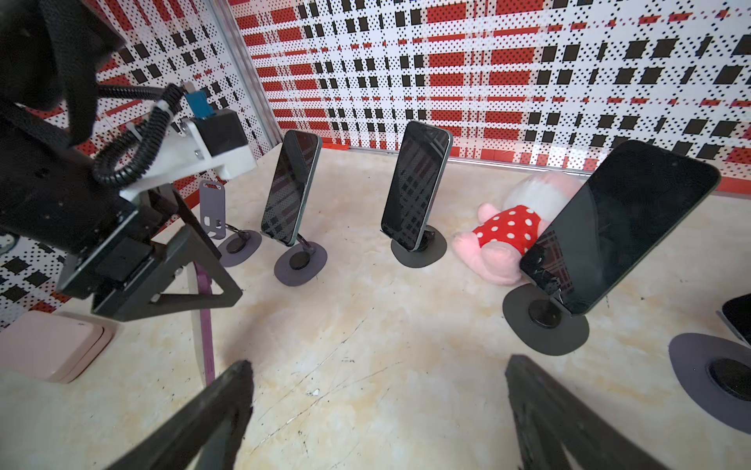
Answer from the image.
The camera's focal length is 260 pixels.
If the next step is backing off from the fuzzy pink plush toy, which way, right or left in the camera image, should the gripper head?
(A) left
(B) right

A

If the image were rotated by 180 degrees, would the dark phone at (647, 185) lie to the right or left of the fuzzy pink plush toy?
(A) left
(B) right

A

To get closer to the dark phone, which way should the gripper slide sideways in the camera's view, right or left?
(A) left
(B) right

B

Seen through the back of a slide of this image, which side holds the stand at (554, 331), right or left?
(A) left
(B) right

A

